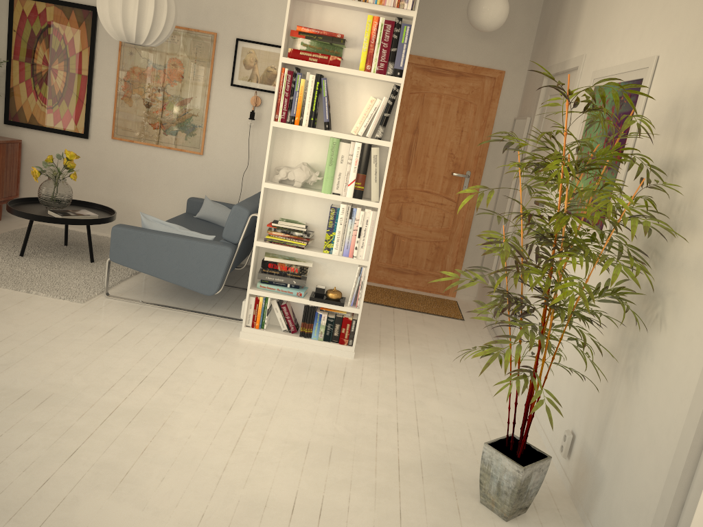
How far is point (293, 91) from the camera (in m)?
3.553
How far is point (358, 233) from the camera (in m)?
3.699
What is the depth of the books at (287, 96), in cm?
356.6
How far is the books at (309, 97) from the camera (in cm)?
355.9
